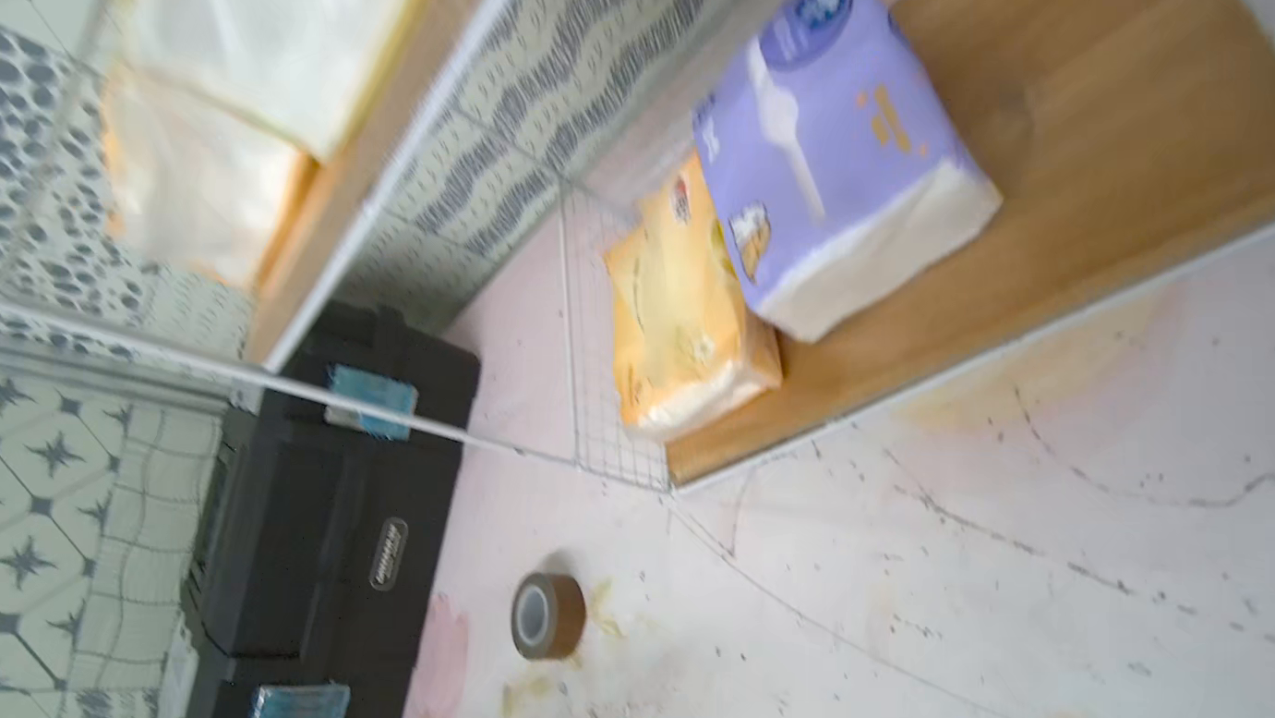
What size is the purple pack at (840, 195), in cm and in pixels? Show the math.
True span: about 13.2 cm
Edges: (748, 42), (896, 286)
Span in pixels = sqrt((896 - 748)^2 + (286 - 42)^2) = 285 px
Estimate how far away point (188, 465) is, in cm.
77.7
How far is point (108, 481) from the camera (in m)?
0.71
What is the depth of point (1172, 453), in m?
0.22
